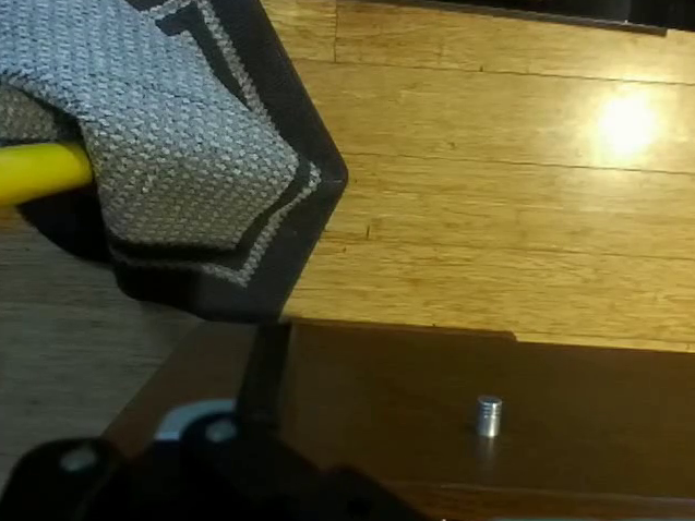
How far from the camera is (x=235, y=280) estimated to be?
1289 mm

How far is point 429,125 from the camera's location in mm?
1249

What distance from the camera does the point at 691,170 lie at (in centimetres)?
124.4

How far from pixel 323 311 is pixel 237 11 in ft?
1.608

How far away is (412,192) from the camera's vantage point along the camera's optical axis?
1.273 meters

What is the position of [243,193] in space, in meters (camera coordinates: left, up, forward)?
(0.149, 0.096, 1.150)

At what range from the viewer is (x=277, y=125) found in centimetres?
124.5

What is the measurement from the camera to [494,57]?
122.3 cm

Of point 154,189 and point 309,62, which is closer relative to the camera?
point 154,189

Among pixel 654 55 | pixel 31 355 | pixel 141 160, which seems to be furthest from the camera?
pixel 31 355

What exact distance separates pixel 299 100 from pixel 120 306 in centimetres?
48.1

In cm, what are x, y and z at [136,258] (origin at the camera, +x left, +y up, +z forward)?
(32.1, 0.3, 122.4)

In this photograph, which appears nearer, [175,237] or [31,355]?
[175,237]

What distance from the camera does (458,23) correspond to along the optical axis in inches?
47.82

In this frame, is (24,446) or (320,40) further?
(24,446)

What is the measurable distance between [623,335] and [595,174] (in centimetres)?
27.0

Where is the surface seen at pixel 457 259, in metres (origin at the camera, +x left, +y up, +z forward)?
(-0.178, 0.001, 1.292)

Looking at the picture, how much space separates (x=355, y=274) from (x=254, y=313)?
0.576 ft

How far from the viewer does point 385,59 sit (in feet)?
4.039

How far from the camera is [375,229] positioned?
1.288 meters

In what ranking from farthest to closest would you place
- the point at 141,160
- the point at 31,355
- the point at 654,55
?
1. the point at 31,355
2. the point at 654,55
3. the point at 141,160

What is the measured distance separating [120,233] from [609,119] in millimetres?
752

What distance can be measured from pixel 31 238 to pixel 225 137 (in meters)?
0.466
